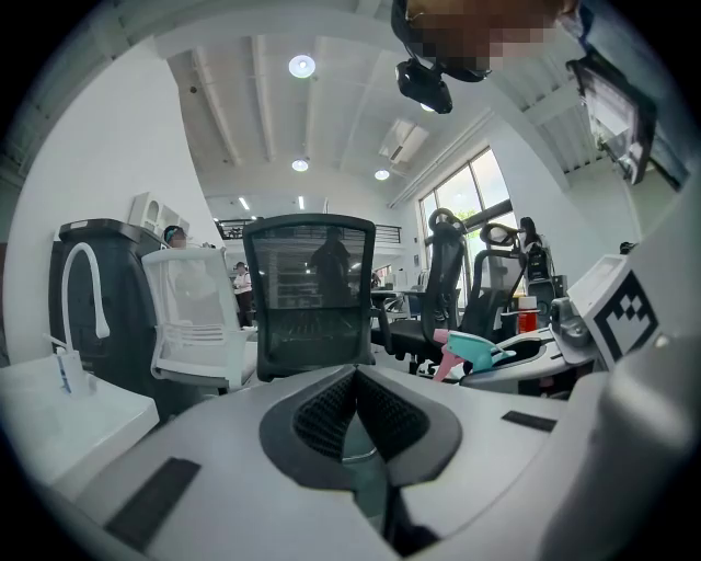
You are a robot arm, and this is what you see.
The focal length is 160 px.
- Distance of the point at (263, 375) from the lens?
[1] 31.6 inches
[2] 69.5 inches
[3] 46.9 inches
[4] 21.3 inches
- 4
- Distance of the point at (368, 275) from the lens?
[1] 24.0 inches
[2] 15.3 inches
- 1
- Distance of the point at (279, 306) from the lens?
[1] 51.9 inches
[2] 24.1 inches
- 2
